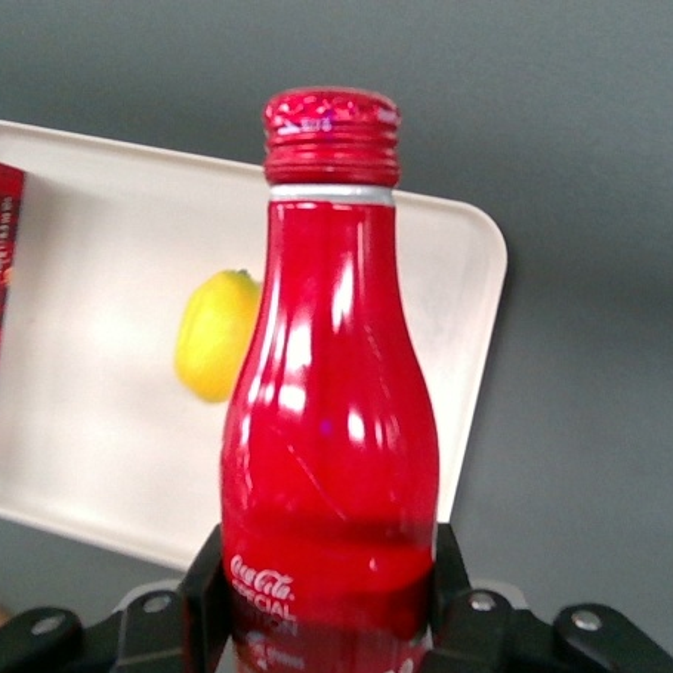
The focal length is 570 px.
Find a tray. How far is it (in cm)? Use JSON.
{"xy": [102, 268], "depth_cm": 38.0}
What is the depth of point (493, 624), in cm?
9.9
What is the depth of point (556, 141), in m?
0.342
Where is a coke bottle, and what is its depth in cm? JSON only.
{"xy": [330, 414], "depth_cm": 10.5}
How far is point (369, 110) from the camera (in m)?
0.102
